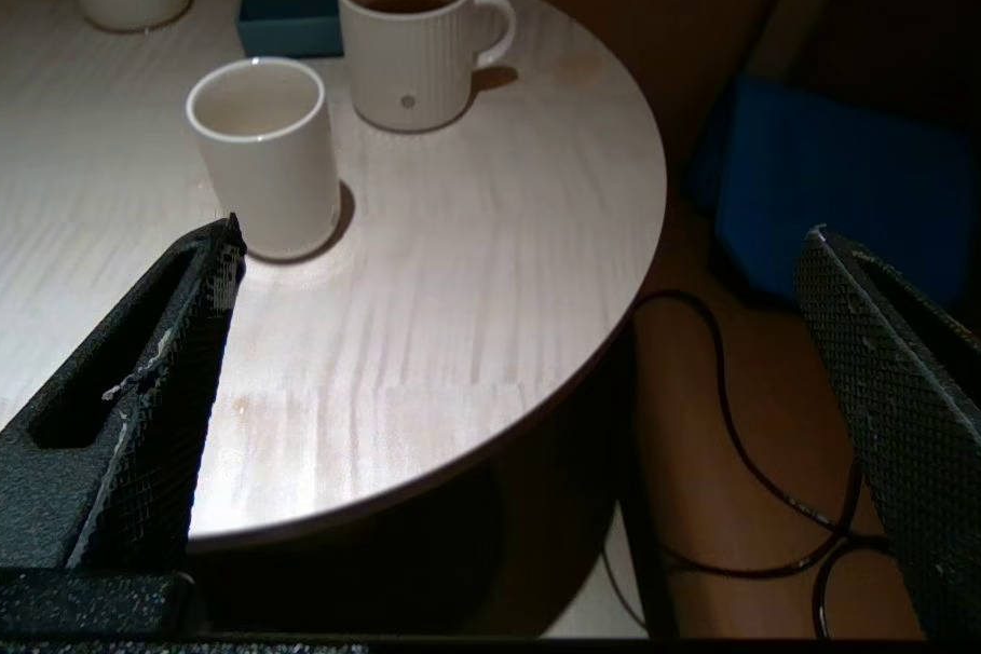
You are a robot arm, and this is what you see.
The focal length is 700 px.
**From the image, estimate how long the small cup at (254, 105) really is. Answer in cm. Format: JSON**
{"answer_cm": 11.4}

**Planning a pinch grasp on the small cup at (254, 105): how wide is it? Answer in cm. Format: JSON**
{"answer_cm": 6.7}

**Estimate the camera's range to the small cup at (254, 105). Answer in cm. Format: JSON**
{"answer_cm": 40.1}

